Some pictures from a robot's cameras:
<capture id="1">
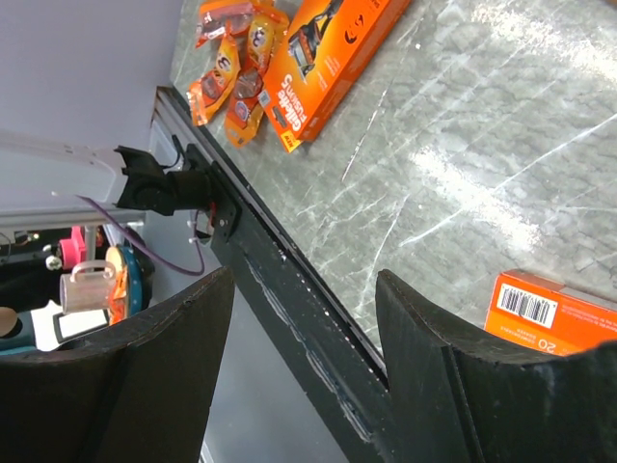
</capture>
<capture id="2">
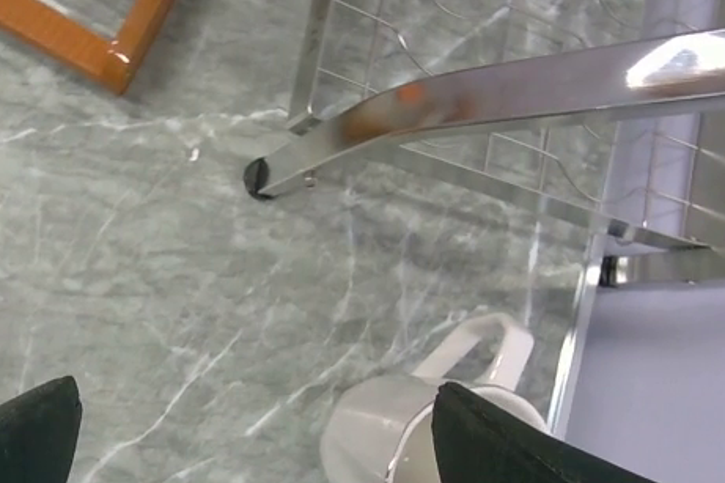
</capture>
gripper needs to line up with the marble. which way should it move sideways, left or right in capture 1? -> right
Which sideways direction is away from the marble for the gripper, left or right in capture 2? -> right
